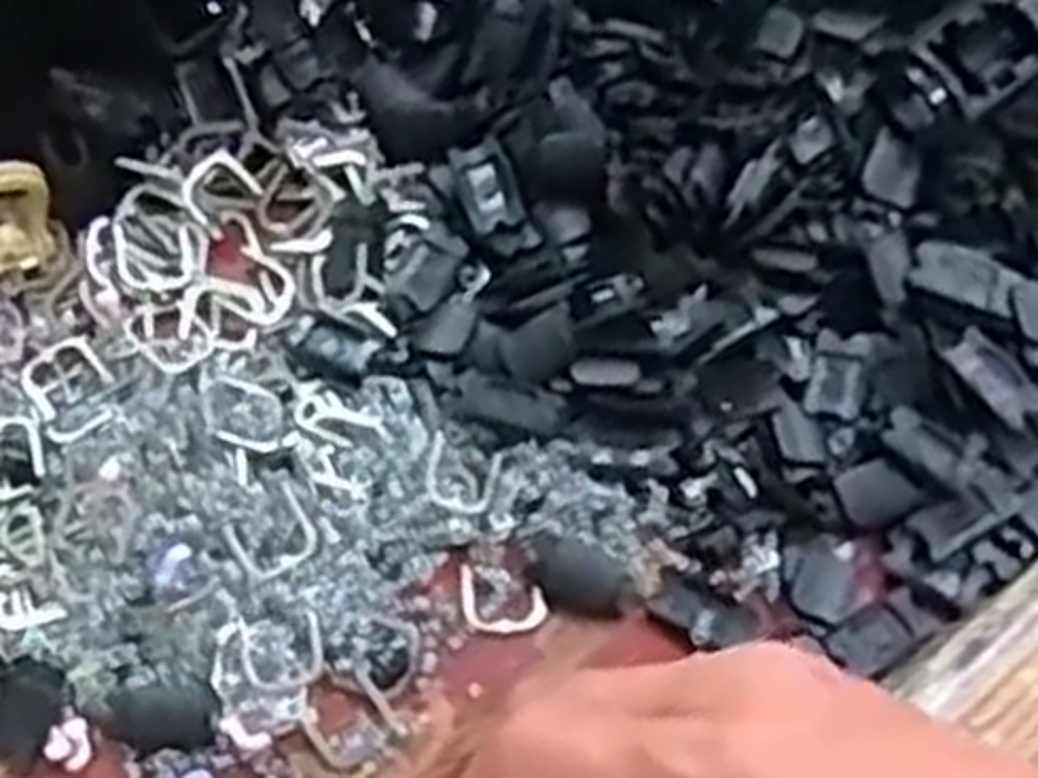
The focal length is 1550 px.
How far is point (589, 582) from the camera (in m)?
0.35
